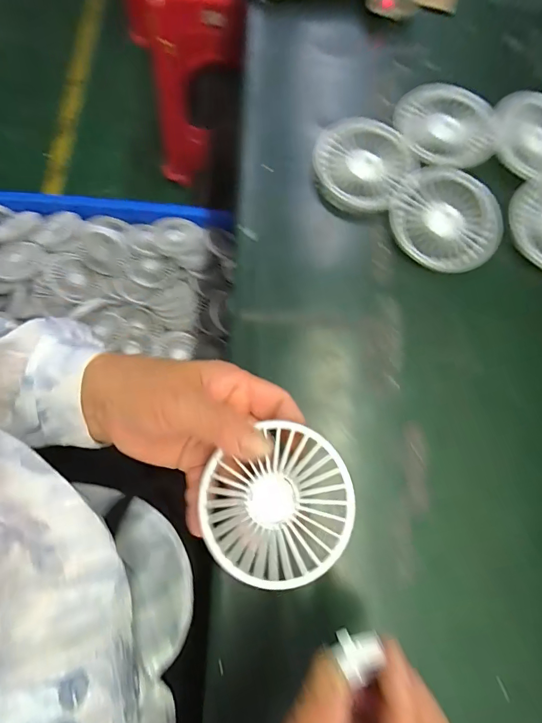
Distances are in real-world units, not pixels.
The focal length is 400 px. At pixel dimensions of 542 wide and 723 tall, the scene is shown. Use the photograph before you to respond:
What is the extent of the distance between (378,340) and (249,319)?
0.110 m

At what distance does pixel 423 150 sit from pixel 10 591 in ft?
1.451

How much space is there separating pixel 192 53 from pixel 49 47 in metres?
0.778

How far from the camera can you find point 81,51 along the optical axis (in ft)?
4.354

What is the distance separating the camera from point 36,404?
25.9 centimetres

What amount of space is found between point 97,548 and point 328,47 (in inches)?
20.23

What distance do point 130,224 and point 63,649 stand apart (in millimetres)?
726

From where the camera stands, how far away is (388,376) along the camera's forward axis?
1.084ft

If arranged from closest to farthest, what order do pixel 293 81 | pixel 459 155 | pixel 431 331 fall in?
1. pixel 431 331
2. pixel 459 155
3. pixel 293 81

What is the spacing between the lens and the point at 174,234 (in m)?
0.739

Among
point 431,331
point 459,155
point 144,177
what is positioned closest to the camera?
point 431,331

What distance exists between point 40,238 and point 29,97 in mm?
1122

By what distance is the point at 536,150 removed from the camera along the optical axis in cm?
37.4

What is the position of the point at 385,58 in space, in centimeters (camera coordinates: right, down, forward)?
(12.2, -32.2, 42.2)

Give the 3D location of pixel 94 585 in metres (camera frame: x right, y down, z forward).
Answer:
(-0.101, 0.127, 0.227)

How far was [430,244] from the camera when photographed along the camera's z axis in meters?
0.351

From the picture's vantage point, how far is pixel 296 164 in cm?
39.7

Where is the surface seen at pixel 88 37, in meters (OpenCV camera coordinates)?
(-0.590, -1.045, 1.285)

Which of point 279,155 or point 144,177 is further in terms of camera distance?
point 144,177

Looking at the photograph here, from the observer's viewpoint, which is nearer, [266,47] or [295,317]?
[295,317]

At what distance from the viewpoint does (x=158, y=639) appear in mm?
319

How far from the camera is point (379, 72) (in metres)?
0.417

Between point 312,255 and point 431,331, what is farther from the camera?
point 312,255
